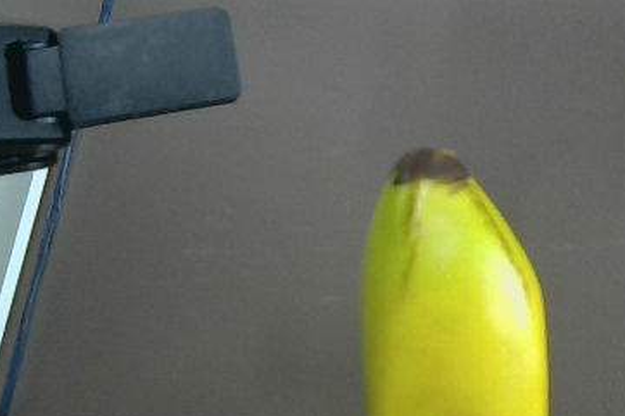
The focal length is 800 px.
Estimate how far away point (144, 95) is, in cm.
17.9
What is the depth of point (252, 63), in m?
0.451
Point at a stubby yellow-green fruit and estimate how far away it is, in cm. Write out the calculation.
Location: (453, 299)
Endpoints: (363, 336), (544, 336)
Apparent size = 544 - 363 = 181 px
True size ≈ 2.6 cm
Depth = focal length * true size / apparent size = 800 * 2.6 / 181 = 11.5 cm
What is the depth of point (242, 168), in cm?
43.8
